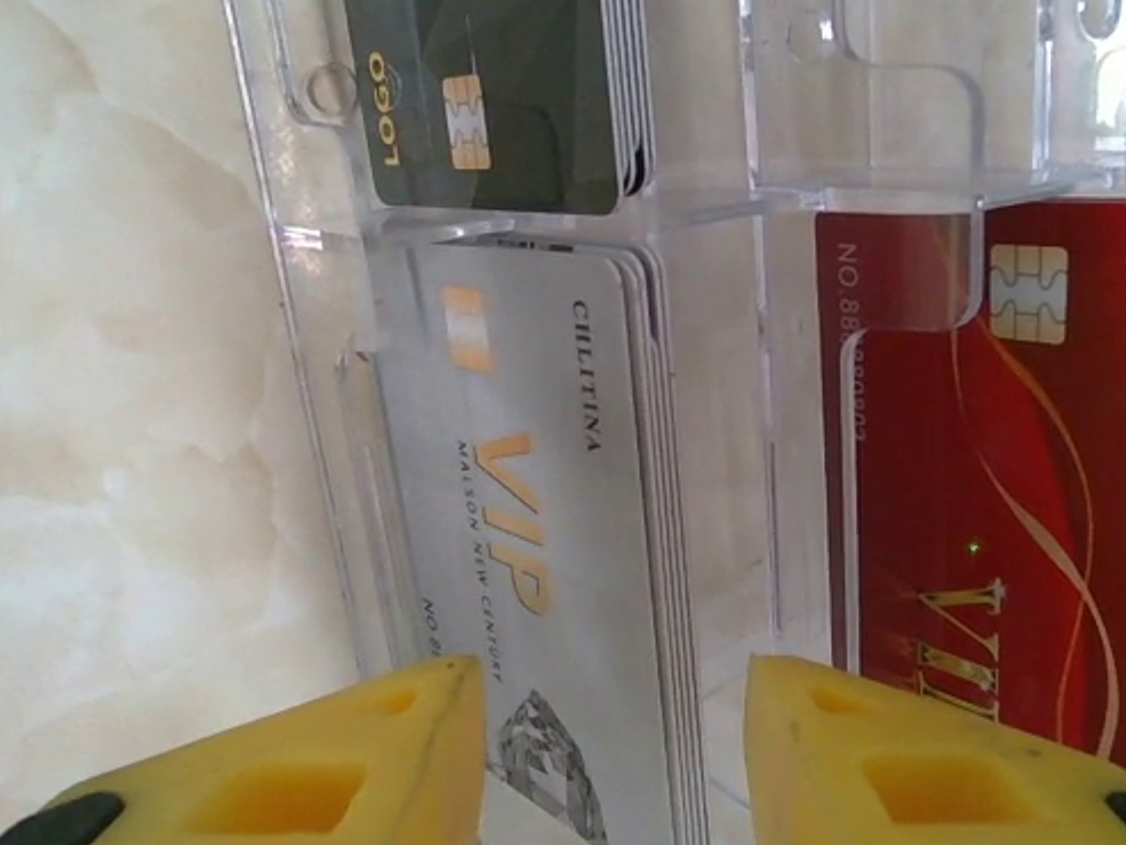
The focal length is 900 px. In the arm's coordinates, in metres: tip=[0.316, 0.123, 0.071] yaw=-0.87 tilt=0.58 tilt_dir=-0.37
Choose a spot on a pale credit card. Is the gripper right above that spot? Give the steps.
Pale credit card: pixel (533, 489)
Going straight down, the gripper lands at: (490, 581)
Error right in the picture ~ 0.003 m
Error up in the picture ~ 0.016 m
Picture right, in the arm's axes = (cos(yaw), sin(yaw)) = (cos(-0.87), sin(-0.87)) = (0.645, -0.764)
Picture up, in the arm's axes = (-sin(yaw), cos(yaw)) = (0.764, 0.645)
Move = error right * picture right + error up * picture up = 0.003 * (0.645, -0.764) + 0.016 * (0.764, 0.645) = (0.014, 0.008) m
New position = tip + move = (0.316, 0.123) + (0.014, 0.008) = (0.330, 0.131) m
Distance to move = sqrt(0.014**2 + 0.008**2) = 0.016 m
Lined up (within 0.02 m)? 0.016 < 0.02, so yes
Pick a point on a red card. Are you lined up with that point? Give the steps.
Red card: pixel (1115, 489)
Going straight down, the gripper lands at: (490, 581)
Error right in the picture ~ 0.051 m
Error up in the picture ~ 0.020 m
Picture right, in the arm's axes = (cos(yaw), sin(yaw)) = (cos(-0.87), sin(-0.87)) = (0.645, -0.764)
Picture up, in the arm's axes = (-sin(yaw), cos(yaw)) = (0.764, 0.645)
Move = error right * picture right + error up * picture up = 0.051 * (0.645, -0.764) + 0.020 * (0.764, 0.645) = (0.048, -0.026) m
New position = tip + move = (0.316, 0.123) + (0.048, -0.026) = (0.364, 0.097) m
Distance to move = sqrt(0.048**2 + (-0.026)**2) = 0.055 m
Lined up (within 0.02 m)? 0.055 >= 0.02, so no
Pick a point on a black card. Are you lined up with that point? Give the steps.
Black card: pixel (487, 12)
Going straight down, the gripper lands at: (490, 581)
Error right in the picture ~ -0.002 m
Error up in the picture ~ 0.072 m
Picture right, in the arm's axes = (cos(yaw), sin(yaw)) = (cos(-0.87), sin(-0.87)) = (0.645, -0.764)
Picture up, in the arm's axes = (-sin(yaw), cos(yaw)) = (0.764, 0.645)
Move = error right * picture right + error up * picture up = -0.002 * (0.645, -0.764) + 0.072 * (0.764, 0.645) = (0.054, 0.048) m
New position = tip + move = (0.316, 0.123) + (0.054, 0.048) = (0.370, 0.171) m
Distance to move = sqrt(0.054**2 + 0.048**2) = 0.072 m
Lined up (within 0.02 m)? 0.072 >= 0.02, so no
